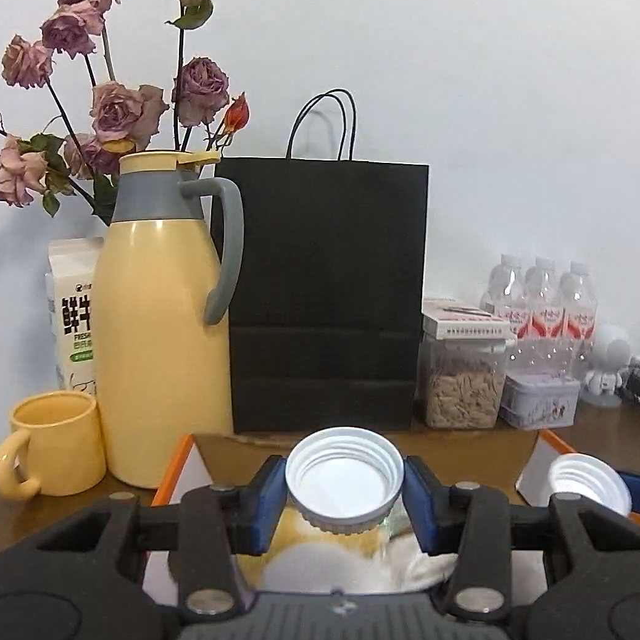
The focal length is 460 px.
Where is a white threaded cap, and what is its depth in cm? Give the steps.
Location: (345, 479)
Edges: (344, 427), (344, 534)
Span in the image = 534 - 427 = 107 px
Actual span ~ 3.4 cm
Depth = focal length * actual span / span in the image = 460 * 3.4 / 107 = 14.6 cm
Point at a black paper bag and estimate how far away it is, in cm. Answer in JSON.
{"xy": [329, 294], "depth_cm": 53.7}
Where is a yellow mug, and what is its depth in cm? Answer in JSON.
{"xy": [57, 451], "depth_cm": 35.9}
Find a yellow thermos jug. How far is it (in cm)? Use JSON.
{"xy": [162, 337], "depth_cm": 37.6}
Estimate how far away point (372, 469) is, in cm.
14.1
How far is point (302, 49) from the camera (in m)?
0.548
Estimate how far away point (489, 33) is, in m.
0.565
